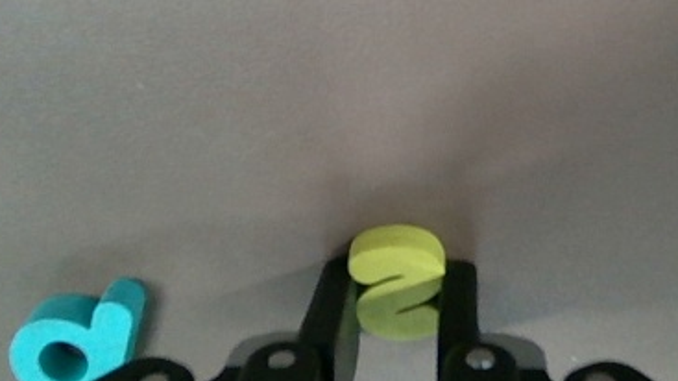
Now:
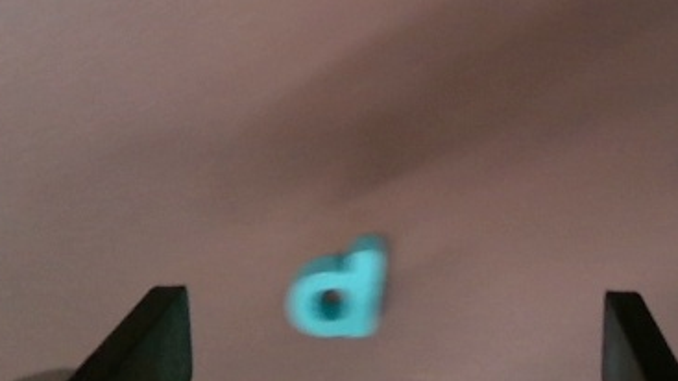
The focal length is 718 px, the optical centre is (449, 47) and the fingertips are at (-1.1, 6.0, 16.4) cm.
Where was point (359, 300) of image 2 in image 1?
[93, 365]
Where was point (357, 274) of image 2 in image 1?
[97, 332]
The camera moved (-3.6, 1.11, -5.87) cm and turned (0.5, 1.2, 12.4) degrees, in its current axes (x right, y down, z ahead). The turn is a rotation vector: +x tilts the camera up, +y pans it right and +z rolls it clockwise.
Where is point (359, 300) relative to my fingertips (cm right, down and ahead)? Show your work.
Same point in image 1: (93, 365)
Lens distortion: small
With the camera's turn undone = (93, 365) rotated by (-0.5, -1.2, -12.4) degrees = (151, 447)
Shift in x = 151 − 359 = -208 px
Pixels from centre = 151 − 449 = -298 px
Depth = (focal length × move right − pixels from centre × move ahead) / shift = (718 × (-3.6) − (-298) × (-5.87)) / (-208) = (-2584.8 − 1749.26) / (-208) = -4334.06 / (-208) = 20.8 cm
Right of the camera = (x − centre x) × depth / focal length = (359 − 449) × 20.8 / 718 = -2.6 cm
Down from the camera = (y − centre y) × depth / focal length = (300 − 47) × 20.8 / 718 = 7.3 cm
Offset = (right, down, depth) − fingertips = (-2.6, 7.3, 20.8) − (-1.1, 6.0, 16.4) = (-1.5, 1.3, 4.4) cm
Between the fingers? no
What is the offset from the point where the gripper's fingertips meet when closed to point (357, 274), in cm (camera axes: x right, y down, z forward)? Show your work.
Same point in image 1: (97, 332)
Lens distortion: small
With the camera's turn undone = (97, 332) rotated by (-0.5, -1.2, -12.4) degrees = (148, 414)
Shift in x = 148 − 357 = -209 px
Pixels from centre = 148 − 449 = -301 px
Depth = (focal length × move right − pixels from centre × move ahead) / shift = (718 × (-3.6) − (-301) × (-5.87)) / (-209) = (-2584.8 − 1766.87) / (-209) = -4351.67 / (-209) = 20.8 cm
Right of the camera = (x − centre x) × depth / focal length = (357 − 449) × 20.8 / 718 = -2.7 cm
Down from the camera = (y − centre y) × depth / focal length = (274 − 47) × 20.8 / 718 = 6.6 cm
Offset = (right, down, depth) − fingertips = (-2.7, 6.6, 20.8) − (-1.1, 6.0, 16.4) = (-1.6, 0.6, 4.4) cm
Between the fingers? no
